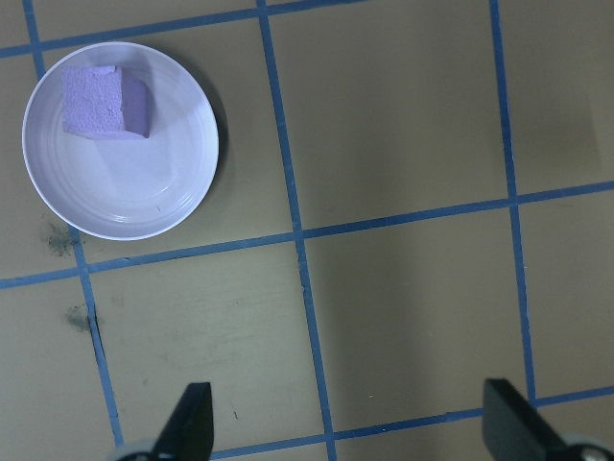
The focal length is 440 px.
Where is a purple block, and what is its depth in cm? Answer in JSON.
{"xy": [106, 100], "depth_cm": 40.6}
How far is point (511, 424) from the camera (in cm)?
12.3
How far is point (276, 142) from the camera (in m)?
0.477
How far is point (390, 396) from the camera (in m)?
0.510
